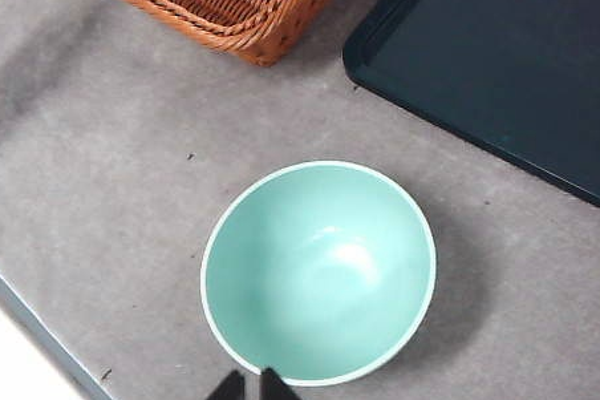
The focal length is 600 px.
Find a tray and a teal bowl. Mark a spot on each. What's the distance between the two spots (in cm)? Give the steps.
Tray: pixel (531, 47), depth ≈ 36.6 cm
Teal bowl: pixel (319, 273), depth ≈ 35.3 cm
Gap across the image ≈ 18.9 cm
Depth gap = 36.6 - 35.3 = 1.3 cm
Straight-line distance = √(gap across the image² + depth gap²) = √(18.9² + 1.3²) = 18.9 cm
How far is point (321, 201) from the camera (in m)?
0.339
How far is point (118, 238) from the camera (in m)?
0.414
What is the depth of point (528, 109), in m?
0.351
